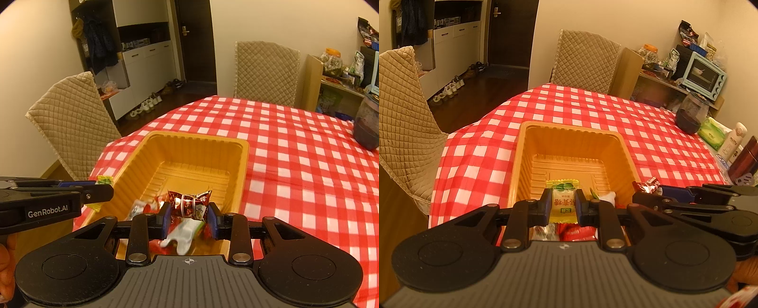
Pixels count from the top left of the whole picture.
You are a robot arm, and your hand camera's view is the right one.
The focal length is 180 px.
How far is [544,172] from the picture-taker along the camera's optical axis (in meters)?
0.35

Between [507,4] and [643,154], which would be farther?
[507,4]

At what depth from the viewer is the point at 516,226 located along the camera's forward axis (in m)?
0.07

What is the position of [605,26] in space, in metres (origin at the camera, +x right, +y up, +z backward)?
(0.331, 0.956, -1.111)

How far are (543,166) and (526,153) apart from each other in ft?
0.20

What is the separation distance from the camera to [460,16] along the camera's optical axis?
1705 millimetres

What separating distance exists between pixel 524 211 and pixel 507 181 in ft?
0.80

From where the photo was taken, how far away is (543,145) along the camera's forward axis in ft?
1.21

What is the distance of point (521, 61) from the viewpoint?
2779 millimetres

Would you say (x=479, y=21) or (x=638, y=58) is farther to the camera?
(x=479, y=21)

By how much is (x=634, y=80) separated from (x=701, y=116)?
1.995ft

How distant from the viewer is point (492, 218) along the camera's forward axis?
0.265 ft

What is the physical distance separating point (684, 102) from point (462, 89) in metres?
2.49

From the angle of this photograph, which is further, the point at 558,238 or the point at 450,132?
the point at 450,132

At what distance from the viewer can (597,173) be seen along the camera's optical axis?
1.221 ft

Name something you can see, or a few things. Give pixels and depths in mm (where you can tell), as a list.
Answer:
- dark jar (689, 113): 569 mm
- toaster oven (703, 73): 999 mm
- yellow candy packet (563, 201): 143 mm
- white bottle (732, 140)
- orange plastic tray (568, 133): 362 mm

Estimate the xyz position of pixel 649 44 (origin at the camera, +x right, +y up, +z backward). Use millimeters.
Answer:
(715, 878, -1154)

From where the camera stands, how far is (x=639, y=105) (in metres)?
0.70
